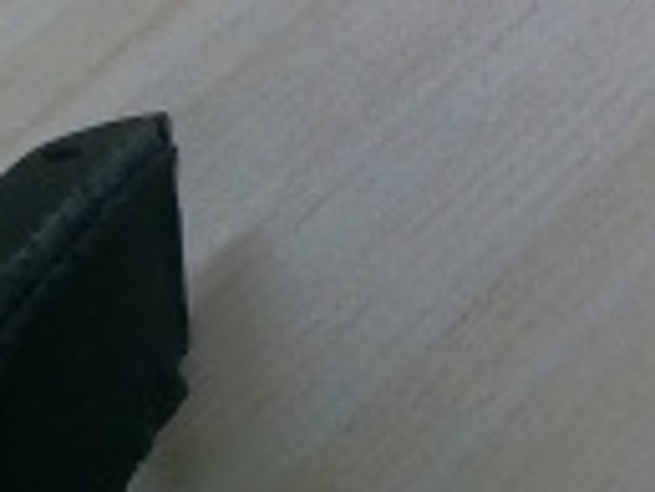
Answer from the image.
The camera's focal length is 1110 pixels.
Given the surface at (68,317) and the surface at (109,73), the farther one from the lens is the surface at (109,73).
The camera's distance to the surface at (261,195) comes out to 117 mm.
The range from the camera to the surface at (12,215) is 78 mm.
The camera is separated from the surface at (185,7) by 124 mm.
